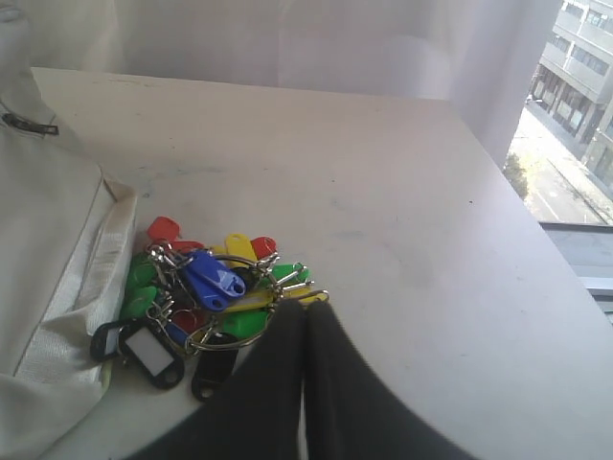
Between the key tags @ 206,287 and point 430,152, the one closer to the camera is the key tags @ 206,287.
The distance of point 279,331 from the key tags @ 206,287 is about 25 cm.
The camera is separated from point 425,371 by 31 cm.
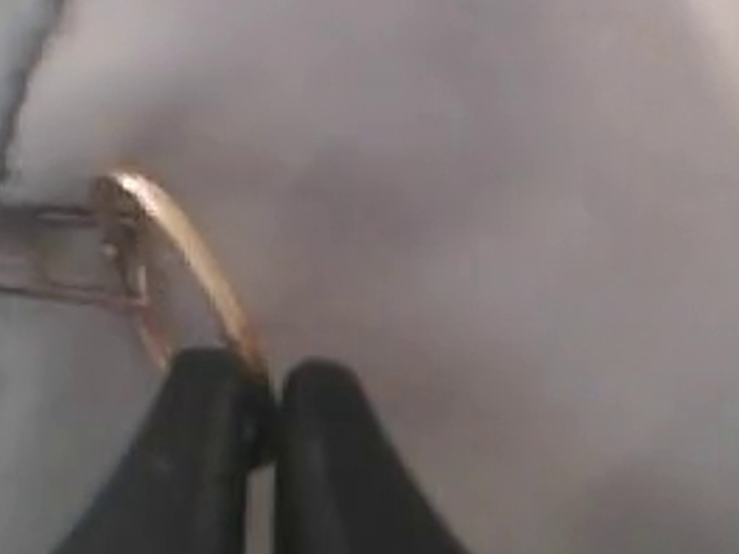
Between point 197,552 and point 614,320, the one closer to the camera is point 197,552.
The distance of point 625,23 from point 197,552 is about 6 cm.
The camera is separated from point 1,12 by 13 cm.
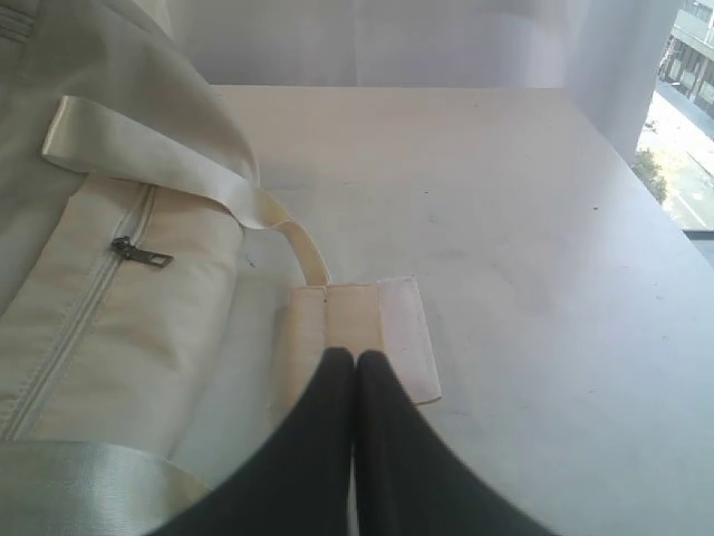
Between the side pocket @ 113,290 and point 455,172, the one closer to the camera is the side pocket @ 113,290.
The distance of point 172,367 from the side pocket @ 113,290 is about 5 cm.
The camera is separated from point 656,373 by 33 cm.
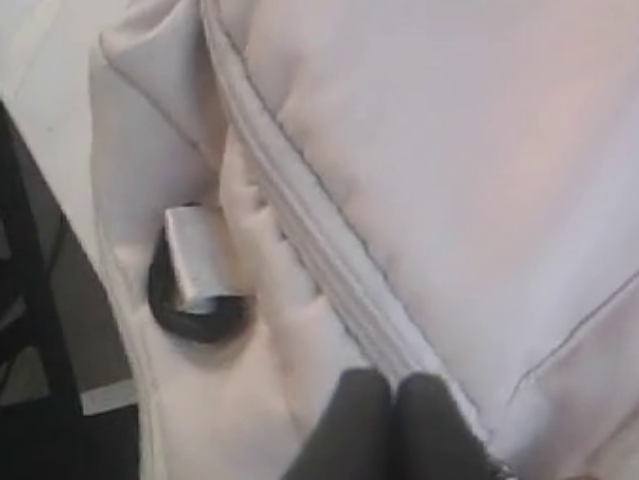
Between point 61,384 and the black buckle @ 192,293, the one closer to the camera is the black buckle @ 192,293.
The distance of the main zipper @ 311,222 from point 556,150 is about 7 cm.
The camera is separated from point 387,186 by 26 cm.
